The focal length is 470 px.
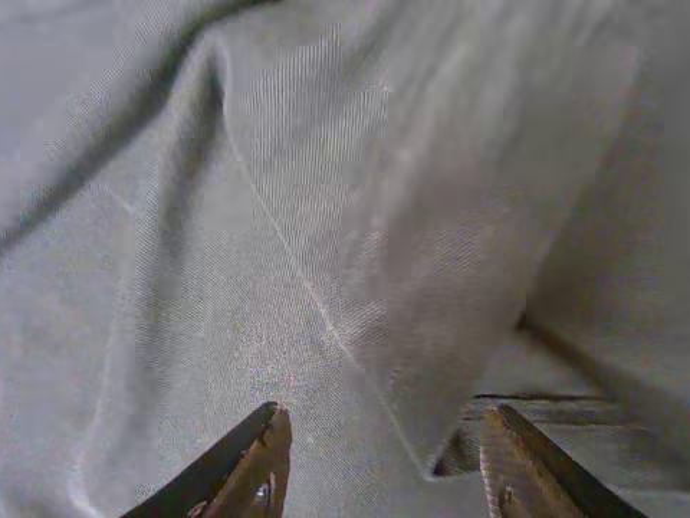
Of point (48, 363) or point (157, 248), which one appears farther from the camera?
point (48, 363)

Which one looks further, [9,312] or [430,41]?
[9,312]

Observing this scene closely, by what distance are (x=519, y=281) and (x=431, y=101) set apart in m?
0.052

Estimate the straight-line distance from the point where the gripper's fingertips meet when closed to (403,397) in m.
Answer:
0.040

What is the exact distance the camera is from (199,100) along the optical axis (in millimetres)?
149

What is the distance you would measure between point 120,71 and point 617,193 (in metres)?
0.156

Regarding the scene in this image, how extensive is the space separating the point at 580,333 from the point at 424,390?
4.5cm

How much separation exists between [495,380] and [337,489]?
0.206 feet

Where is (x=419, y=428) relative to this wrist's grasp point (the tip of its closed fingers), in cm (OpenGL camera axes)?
(1.4, -1.4, -3.8)

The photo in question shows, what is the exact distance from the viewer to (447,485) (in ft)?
0.435

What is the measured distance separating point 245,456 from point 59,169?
0.147 m

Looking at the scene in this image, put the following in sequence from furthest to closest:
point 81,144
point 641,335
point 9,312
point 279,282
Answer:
1. point 9,312
2. point 81,144
3. point 279,282
4. point 641,335

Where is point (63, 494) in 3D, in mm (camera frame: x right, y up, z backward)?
(-110, -93, -193)

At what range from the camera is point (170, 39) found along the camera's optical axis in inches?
5.93

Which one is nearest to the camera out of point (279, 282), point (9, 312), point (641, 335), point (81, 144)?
point (641, 335)

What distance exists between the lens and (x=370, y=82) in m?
0.126

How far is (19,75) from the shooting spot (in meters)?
0.176

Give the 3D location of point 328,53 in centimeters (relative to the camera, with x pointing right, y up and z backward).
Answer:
(-0.4, 5.7, -13.0)

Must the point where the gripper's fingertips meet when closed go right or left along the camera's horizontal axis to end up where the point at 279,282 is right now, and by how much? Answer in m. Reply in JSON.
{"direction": "left", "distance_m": 0.027}

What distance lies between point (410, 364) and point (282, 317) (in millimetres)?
42

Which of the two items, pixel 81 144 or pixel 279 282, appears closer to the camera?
pixel 279 282

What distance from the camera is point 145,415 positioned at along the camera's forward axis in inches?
6.78

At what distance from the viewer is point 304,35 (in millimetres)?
133

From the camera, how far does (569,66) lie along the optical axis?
10.7 centimetres

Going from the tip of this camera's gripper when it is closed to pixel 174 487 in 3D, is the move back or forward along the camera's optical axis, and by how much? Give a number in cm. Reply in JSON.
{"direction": "back", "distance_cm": 3.2}

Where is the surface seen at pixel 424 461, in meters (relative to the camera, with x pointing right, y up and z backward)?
(0.023, -0.059, -0.134)

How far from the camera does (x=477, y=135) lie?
0.383 feet
